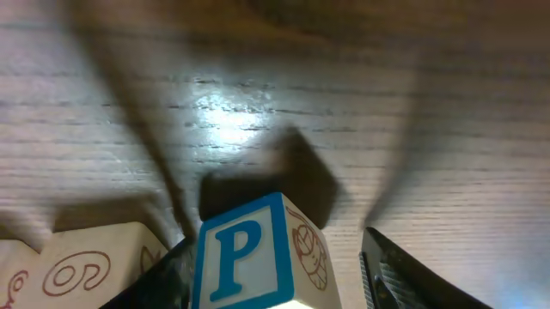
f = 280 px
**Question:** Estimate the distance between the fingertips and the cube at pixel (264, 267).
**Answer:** 1.2 inches

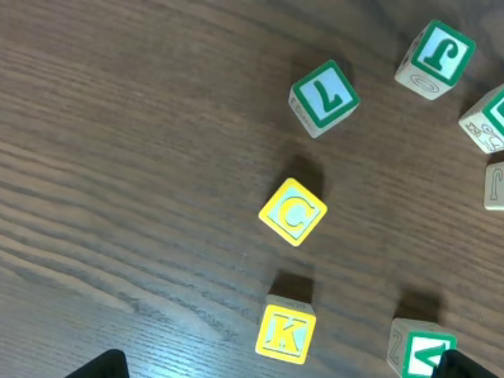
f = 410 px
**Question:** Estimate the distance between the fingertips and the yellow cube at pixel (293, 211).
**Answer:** 5.9 inches

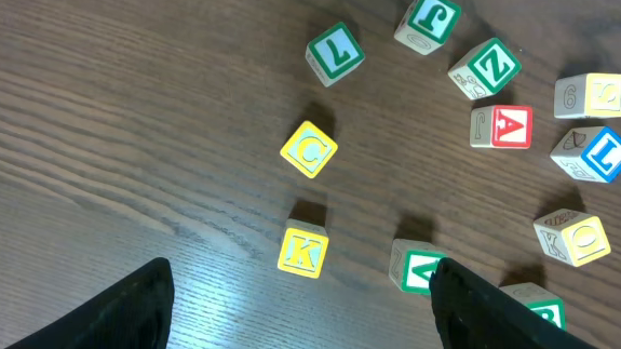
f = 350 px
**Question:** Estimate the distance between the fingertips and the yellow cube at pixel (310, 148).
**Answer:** 6.0 inches

